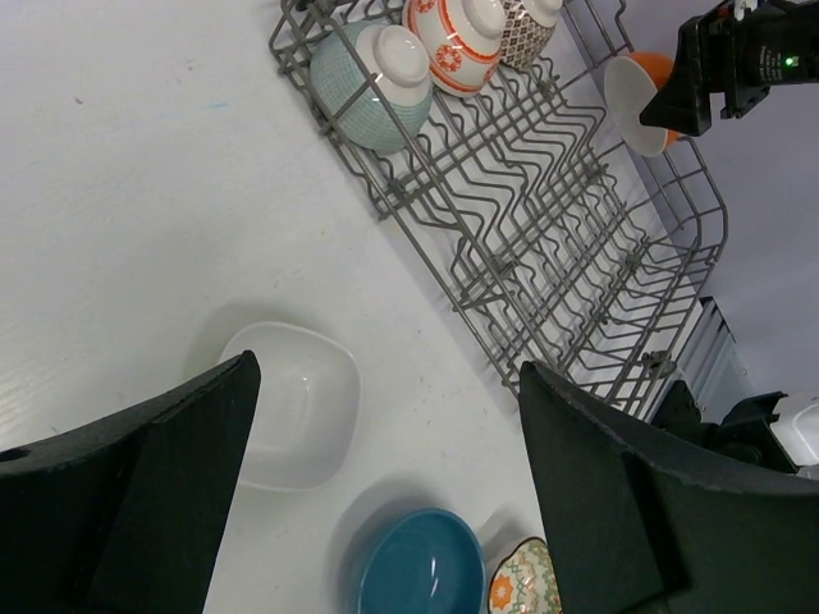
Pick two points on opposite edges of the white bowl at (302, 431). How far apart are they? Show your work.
True size ≈ 11.2 cm
Edge pixels: (290, 325), (290, 489)
Apparent size = 489 - 325 = 164 px
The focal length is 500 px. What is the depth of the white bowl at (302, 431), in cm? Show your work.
Distance from the camera = focal length × true size / apparent size = 500 × 11.2 / 164 = 34.1 cm
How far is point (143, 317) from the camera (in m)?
0.319
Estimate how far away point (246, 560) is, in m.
0.331
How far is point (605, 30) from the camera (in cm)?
63.7
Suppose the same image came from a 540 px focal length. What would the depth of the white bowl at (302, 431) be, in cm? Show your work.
Distance from the camera = focal length × true size / apparent size = 540 × 11.2 / 164 = 36.9 cm
